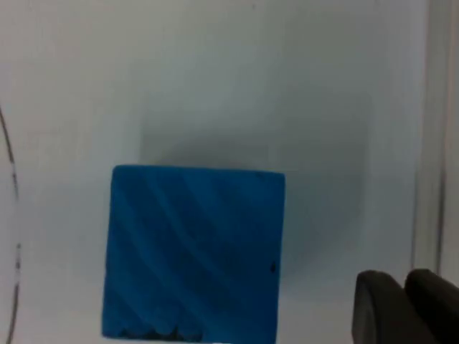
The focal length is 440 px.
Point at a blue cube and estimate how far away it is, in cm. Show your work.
Pixel: (194, 251)
Edges: (106, 251), (280, 259)
Size in pixels = √((280 − 106)² + (259 − 251)²) = 174 px
True size ≈ 4.8 cm
Depth = focal length × true size / size in pixels = 440 × 4.8 / 174 = 12.1 cm
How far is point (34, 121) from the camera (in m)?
0.176
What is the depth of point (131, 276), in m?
0.121
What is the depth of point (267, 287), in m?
0.122
